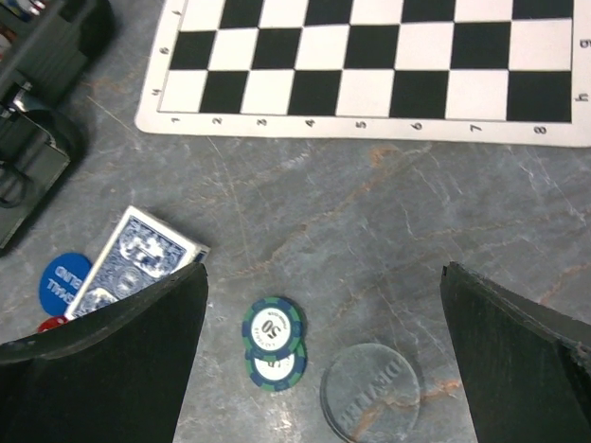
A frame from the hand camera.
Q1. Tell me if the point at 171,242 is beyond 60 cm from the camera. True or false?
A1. False

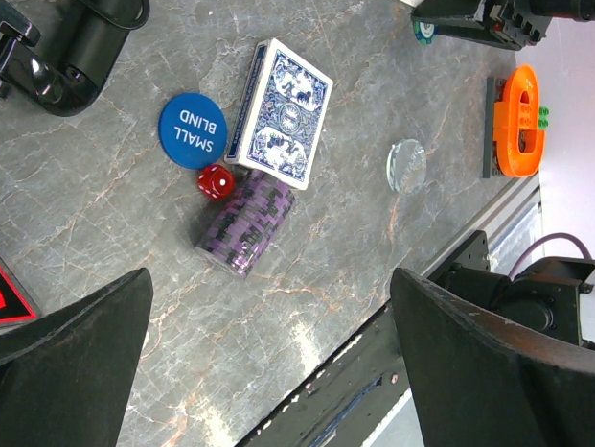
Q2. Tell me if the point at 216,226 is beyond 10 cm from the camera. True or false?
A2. True

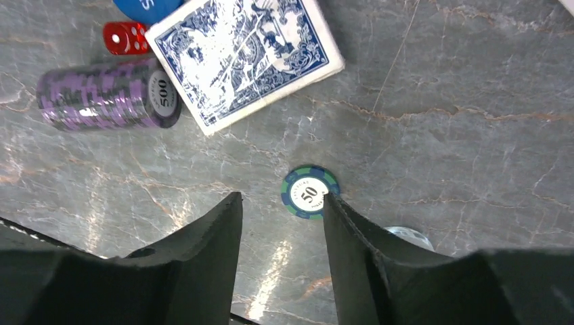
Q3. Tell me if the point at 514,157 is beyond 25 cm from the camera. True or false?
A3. False

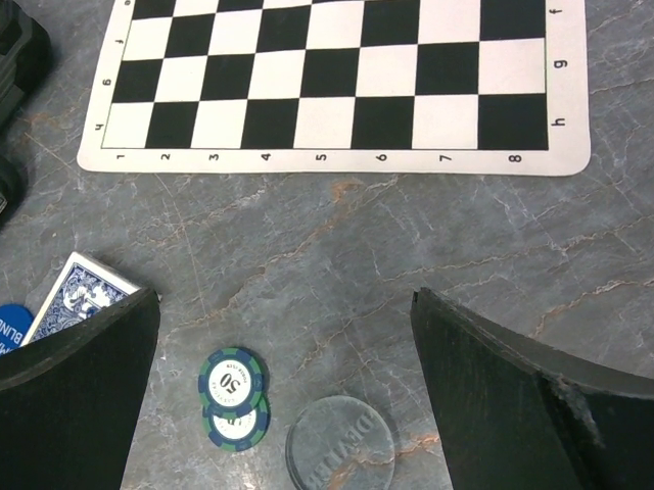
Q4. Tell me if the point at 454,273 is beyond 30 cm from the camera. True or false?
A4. False

